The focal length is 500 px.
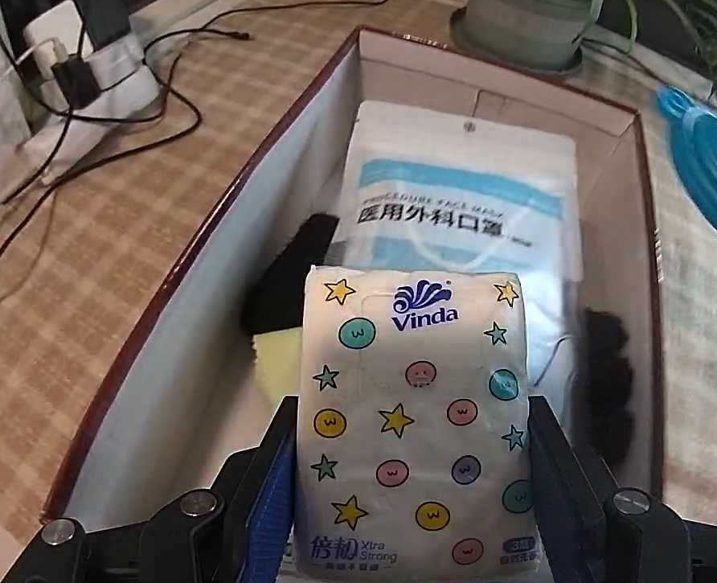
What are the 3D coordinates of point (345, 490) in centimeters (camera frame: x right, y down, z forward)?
(-0.3, 4.1, 9.7)

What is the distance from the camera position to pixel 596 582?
6.0cm

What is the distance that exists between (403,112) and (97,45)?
27.2cm

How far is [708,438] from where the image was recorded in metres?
0.245

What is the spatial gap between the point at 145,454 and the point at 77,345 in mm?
116

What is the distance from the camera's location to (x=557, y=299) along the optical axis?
0.673 feet

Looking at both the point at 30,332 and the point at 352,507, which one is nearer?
the point at 352,507

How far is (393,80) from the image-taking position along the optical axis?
0.999 feet

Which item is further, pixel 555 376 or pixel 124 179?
pixel 124 179

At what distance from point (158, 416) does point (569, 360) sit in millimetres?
171

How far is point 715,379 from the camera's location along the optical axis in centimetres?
27.0

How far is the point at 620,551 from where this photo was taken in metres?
0.064

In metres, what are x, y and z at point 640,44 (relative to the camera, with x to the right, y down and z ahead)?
(0.352, -0.318, 0.499)

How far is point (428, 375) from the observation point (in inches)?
4.14

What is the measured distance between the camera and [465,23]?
0.459 m

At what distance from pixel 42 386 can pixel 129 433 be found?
0.419 feet

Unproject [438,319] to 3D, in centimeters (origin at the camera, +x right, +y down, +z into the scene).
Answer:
(1.8, 0.6, 11.0)

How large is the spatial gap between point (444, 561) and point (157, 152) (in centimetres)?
35.2

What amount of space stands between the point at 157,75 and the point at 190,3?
12.8 cm

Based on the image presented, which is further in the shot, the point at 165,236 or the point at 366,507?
the point at 165,236

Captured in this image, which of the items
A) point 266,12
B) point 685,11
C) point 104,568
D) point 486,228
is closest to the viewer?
point 104,568

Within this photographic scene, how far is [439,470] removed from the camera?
9.7cm

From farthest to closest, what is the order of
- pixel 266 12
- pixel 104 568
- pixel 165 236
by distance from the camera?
pixel 266 12 > pixel 165 236 > pixel 104 568
